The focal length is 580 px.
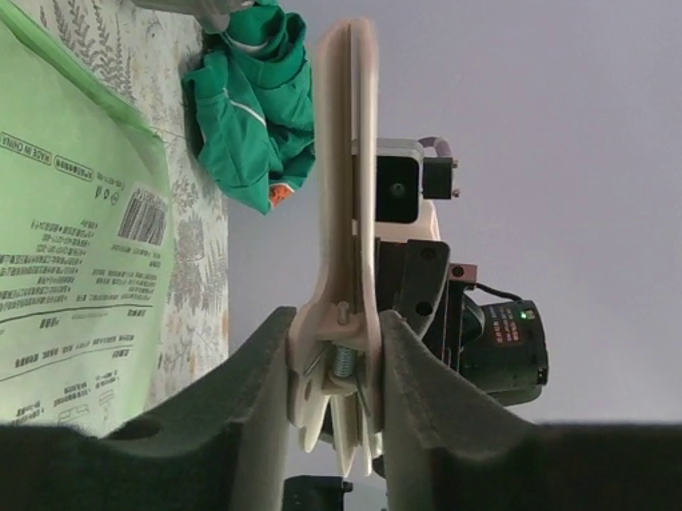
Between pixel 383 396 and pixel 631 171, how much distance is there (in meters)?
0.83

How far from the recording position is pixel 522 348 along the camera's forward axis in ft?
1.15

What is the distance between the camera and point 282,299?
0.84 meters

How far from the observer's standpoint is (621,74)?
82.3 cm

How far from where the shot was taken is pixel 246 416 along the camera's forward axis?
78 millimetres

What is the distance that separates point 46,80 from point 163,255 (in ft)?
0.52

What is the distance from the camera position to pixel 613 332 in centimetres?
83.4

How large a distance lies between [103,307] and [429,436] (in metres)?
0.26

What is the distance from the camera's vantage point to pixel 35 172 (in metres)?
0.20

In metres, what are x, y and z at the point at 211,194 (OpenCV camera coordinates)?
(-0.151, -0.072, 0.672)

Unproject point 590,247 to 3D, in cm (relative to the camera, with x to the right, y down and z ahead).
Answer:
(36.4, -1.2, 83.1)

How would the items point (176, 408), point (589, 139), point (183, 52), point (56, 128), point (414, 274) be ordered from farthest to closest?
point (589, 139) → point (183, 52) → point (414, 274) → point (56, 128) → point (176, 408)

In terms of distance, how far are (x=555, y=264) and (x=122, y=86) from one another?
0.66 metres

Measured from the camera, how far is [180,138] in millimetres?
535

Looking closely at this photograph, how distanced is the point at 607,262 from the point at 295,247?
0.46m

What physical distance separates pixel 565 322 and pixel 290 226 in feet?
1.39

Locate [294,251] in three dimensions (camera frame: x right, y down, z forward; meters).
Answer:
(-0.068, -0.006, 0.833)

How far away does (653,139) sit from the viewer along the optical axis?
824 mm

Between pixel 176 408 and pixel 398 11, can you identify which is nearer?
pixel 176 408

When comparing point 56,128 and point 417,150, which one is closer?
point 56,128

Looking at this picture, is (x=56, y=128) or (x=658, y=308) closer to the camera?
(x=56, y=128)

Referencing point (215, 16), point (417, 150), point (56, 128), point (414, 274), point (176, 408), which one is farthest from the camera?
point (215, 16)

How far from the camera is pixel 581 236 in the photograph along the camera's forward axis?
32.69 inches
